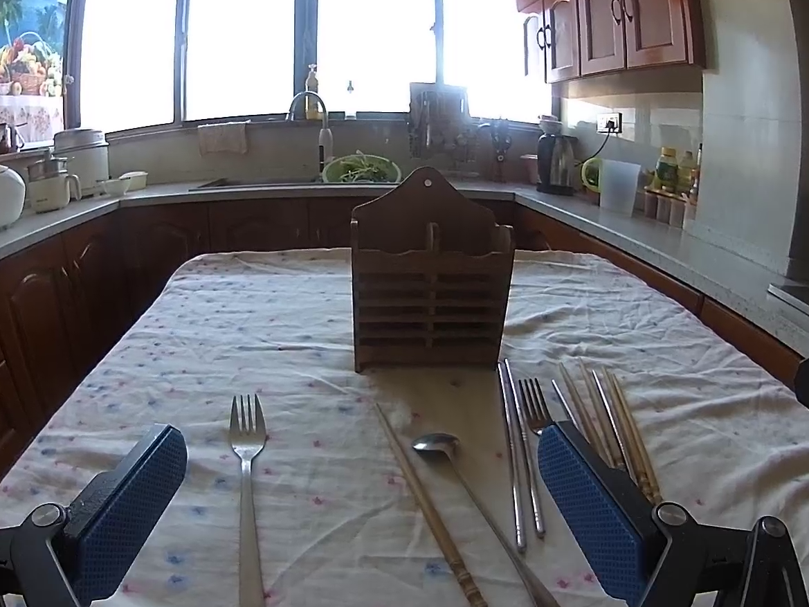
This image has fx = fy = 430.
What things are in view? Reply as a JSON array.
["forks", "spoon", "chopsticks", "wooden holder", "tablecloth", "faucet", "green leafy vegetables", "cabinets", "windows", "bottles", "gripper fingers"]

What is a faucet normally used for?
It is used to turn a flow of water on and off, usually at a sink.

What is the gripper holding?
Nothing; its jaws are open.

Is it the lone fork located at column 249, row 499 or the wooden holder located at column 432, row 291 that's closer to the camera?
The lone fork.

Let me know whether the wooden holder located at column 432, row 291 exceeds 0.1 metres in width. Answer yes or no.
Yes.

